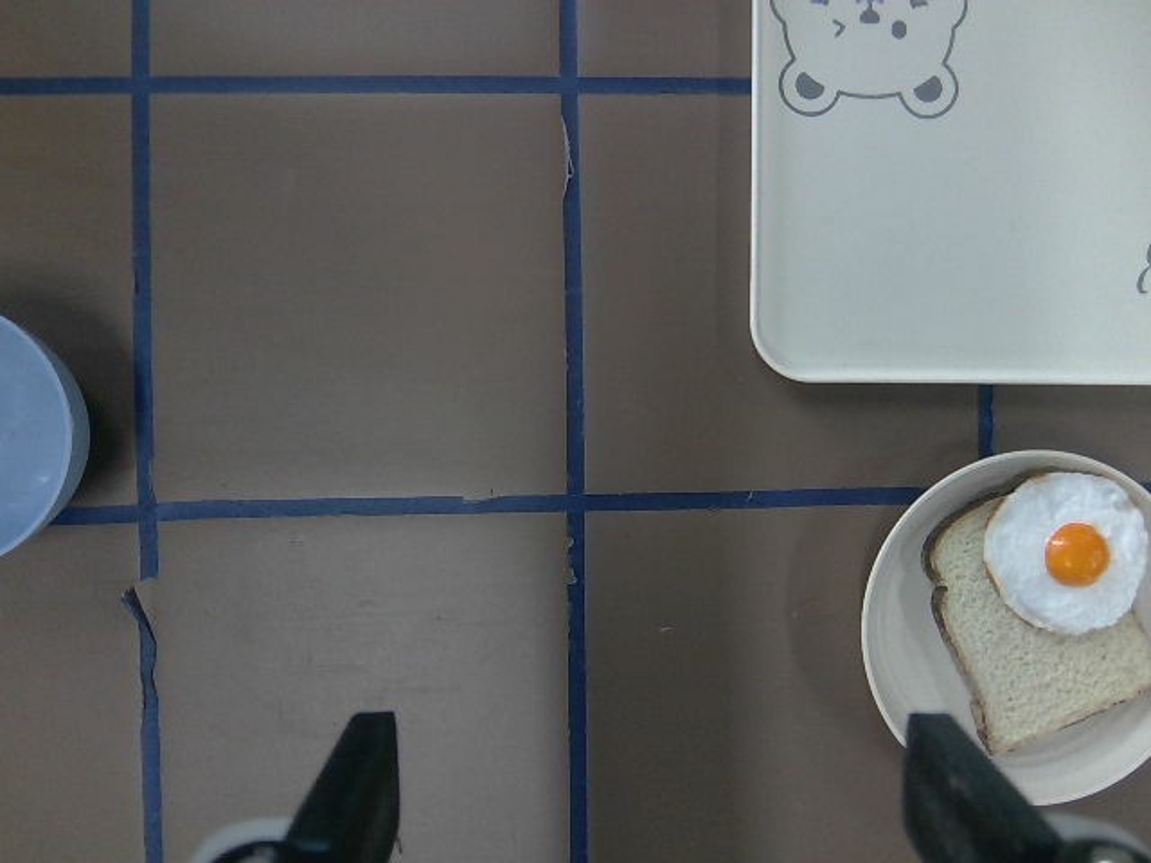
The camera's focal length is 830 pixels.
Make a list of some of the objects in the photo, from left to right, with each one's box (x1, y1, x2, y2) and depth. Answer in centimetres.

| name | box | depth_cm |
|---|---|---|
| light blue bowl | [0, 316, 90, 554] | 44.9 |
| white tray | [752, 0, 1151, 383] | 48.4 |
| white plate | [861, 451, 1151, 805] | 48.2 |
| bread slice | [924, 496, 1151, 755] | 47.0 |
| fried egg | [984, 473, 1149, 635] | 45.8 |

